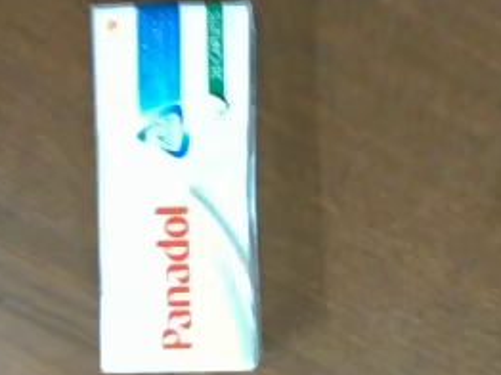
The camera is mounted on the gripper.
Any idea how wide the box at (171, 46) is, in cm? About 5.0 centimetres, judging by the image.
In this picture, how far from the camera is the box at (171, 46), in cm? Looks like 19.9 centimetres.
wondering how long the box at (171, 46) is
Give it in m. I'd say 0.118 metres.
